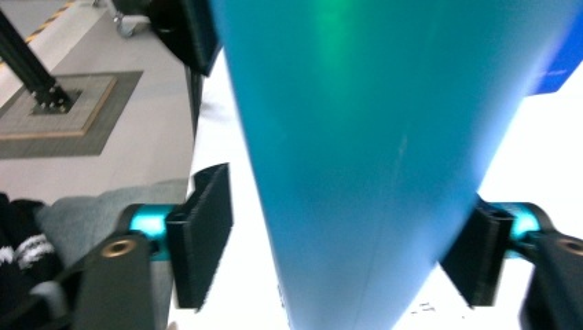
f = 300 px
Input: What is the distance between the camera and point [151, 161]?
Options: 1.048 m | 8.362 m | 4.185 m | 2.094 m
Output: 1.048 m
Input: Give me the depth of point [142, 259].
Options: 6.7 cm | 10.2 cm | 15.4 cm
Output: 6.7 cm
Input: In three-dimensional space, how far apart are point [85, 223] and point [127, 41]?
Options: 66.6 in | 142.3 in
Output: 66.6 in
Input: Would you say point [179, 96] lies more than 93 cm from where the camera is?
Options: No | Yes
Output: Yes
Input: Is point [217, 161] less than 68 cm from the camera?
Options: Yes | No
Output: Yes
